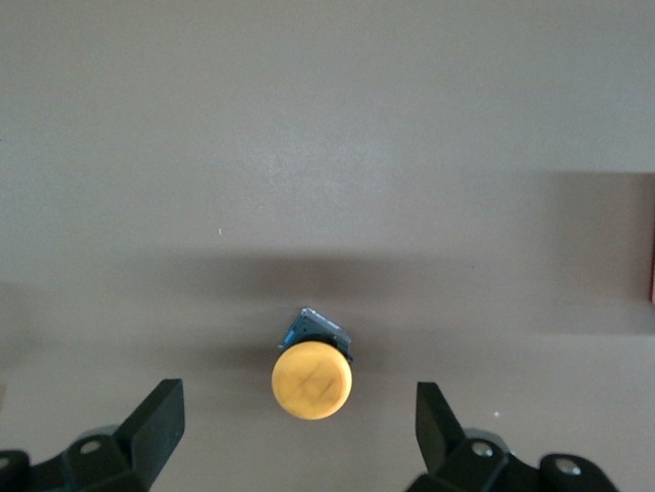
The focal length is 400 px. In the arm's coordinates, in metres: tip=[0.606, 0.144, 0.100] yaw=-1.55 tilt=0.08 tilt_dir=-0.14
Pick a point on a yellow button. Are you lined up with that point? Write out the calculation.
Yellow button: pixel (311, 381)
Going straight down, the gripper lands at: (306, 371)
Offset right in the image: about 0.003 m
Offset up in the image: about -0.006 m
Image right, in the arm's axes = (cos(yaw), sin(yaw)) = (cos(-1.55), sin(-1.55)) = (0.021, -1.000)
Image up, in the arm's axes = (-sin(yaw), cos(yaw)) = (1.000, 0.021)
Move = offset right * image right + offset up * image up = 0.003 * (0.021, -1.000) + (-0.006) * (1.000, 0.021) = (-0.006, -0.003) m
Goal = tip + move = (0.606, 0.144) + (-0.006, -0.003) = (0.600, 0.141) m
Distance to move = sqrt((-0.006)^2 + (-0.003)^2) = 0.007 m
Lined up (within 0.02 m)? 0.007 < 0.02, so yes
